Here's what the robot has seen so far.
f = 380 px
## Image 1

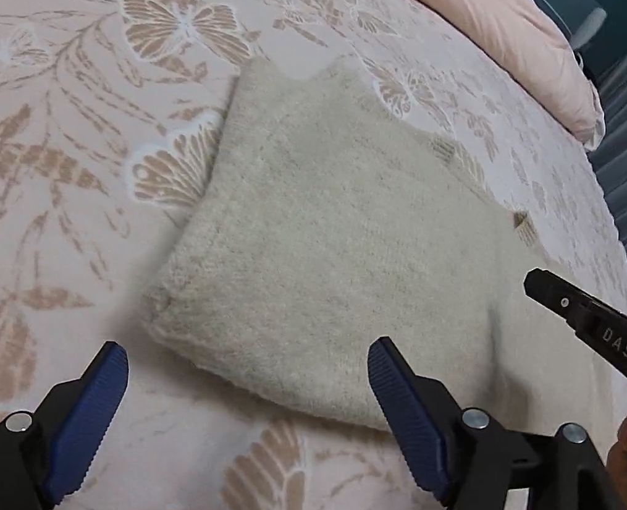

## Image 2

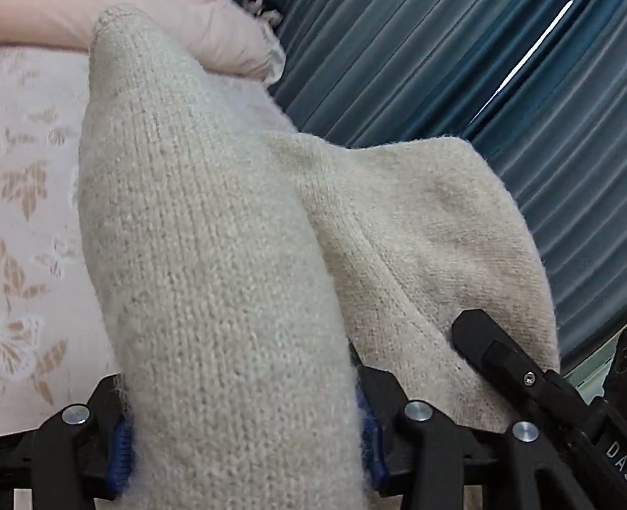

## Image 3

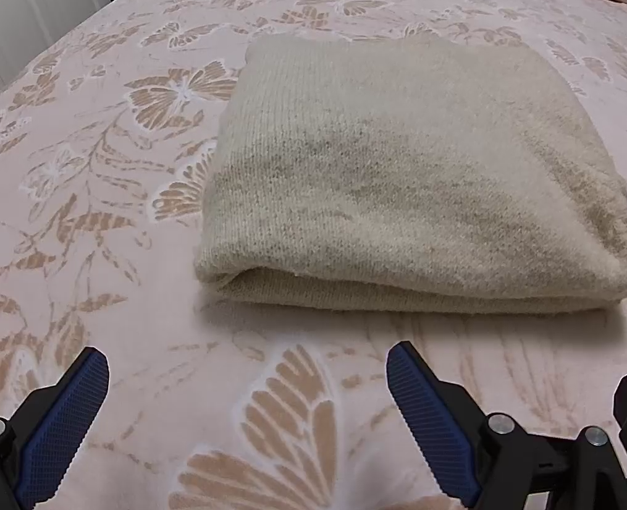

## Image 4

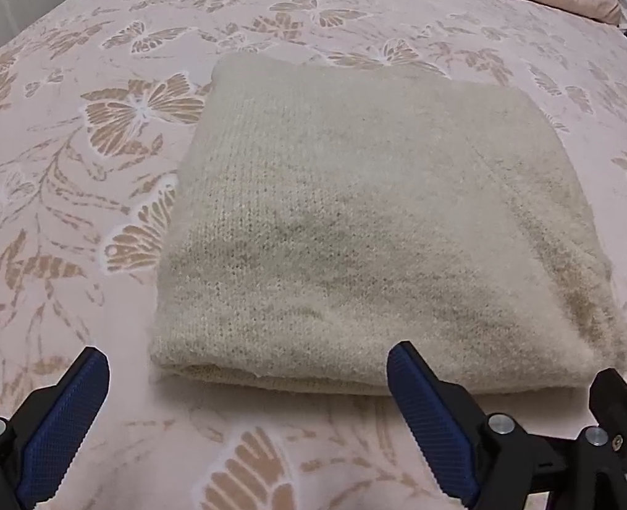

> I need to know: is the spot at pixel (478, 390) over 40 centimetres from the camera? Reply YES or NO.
NO
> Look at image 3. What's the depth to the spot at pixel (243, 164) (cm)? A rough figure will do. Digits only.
16
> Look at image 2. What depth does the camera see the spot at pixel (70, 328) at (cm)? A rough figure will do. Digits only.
37
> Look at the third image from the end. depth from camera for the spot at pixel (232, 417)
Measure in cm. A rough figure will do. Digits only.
7
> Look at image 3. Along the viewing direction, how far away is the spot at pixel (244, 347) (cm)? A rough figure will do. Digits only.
18
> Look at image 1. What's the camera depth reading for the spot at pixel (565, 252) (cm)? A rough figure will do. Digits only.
54
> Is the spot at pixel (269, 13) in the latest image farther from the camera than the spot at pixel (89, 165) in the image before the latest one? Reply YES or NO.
YES
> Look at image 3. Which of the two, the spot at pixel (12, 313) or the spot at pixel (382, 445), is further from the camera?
spot at pixel (12, 313)
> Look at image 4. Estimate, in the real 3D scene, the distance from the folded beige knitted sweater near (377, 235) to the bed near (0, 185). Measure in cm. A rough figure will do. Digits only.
31
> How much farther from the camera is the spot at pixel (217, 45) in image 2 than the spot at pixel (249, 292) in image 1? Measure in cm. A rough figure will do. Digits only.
105
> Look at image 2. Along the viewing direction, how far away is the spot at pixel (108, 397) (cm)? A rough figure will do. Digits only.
8
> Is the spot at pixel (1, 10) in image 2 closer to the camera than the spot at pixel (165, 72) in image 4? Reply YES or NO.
NO
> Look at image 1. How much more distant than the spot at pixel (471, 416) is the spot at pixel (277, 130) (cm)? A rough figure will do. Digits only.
12
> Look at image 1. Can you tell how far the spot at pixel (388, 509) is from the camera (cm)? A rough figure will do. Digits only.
18
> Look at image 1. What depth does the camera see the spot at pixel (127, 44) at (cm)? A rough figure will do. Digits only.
22
